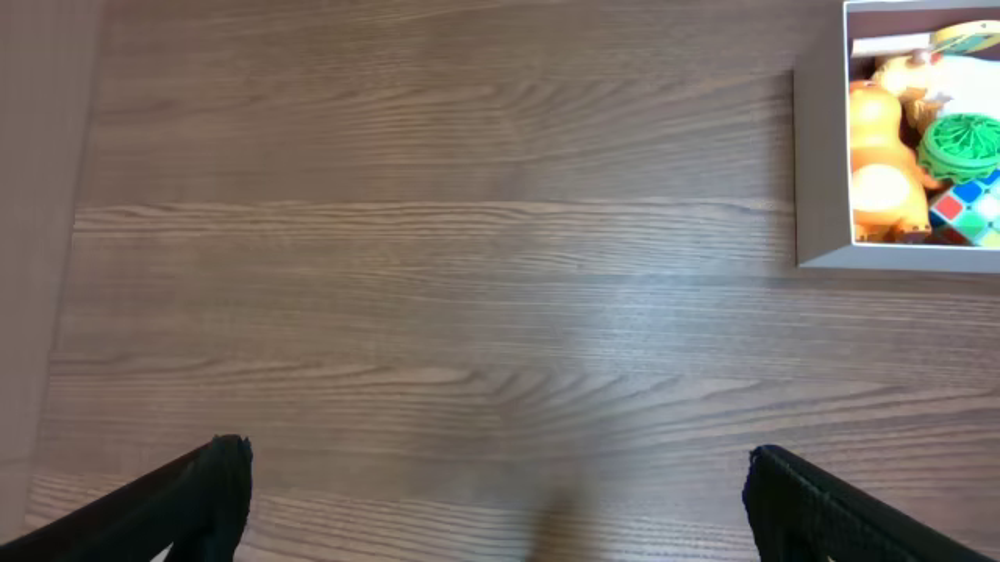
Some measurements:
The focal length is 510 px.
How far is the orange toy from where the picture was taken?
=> Around 380 mm.
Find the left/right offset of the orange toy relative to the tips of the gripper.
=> That's 295 mm to the right.
